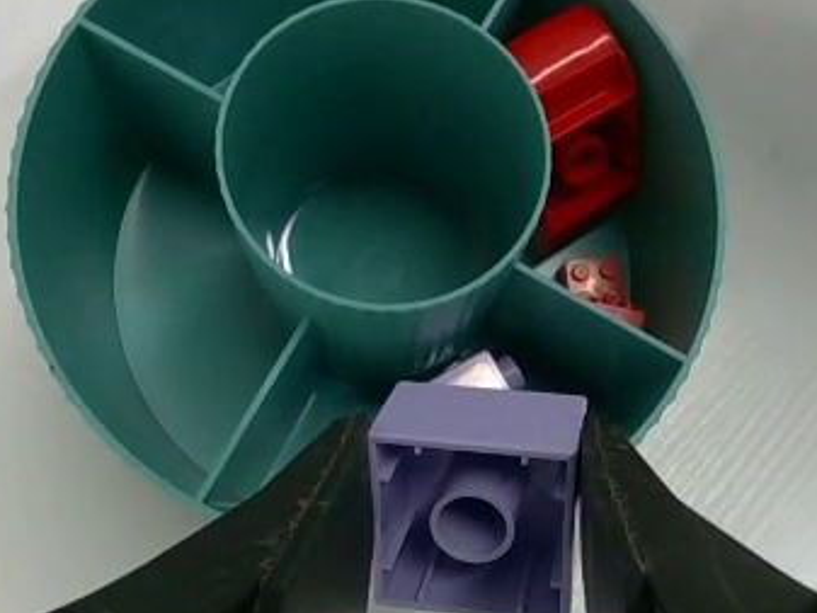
**If both were the same real size, which would look smaller in the photo: the central cup @ <384, 134> or the purple lego @ <471, 461>?
1. the central cup 2. the purple lego**
1

**To drag the round teal plastic dish @ <282, 163> toward the centre of the photo, which way should it be pulled, left or right?
1. right 2. left**
1

**Is the right half of the image free of the part of the round teal plastic dish @ <282, 163>?
1. yes 2. no**
1

